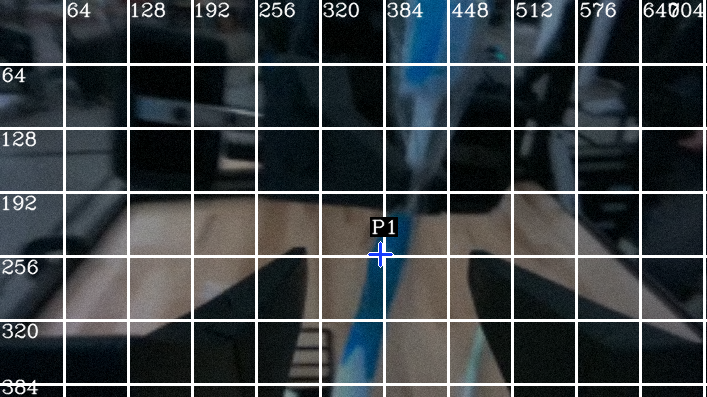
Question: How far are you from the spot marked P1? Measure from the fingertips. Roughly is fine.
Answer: 1 centimetre

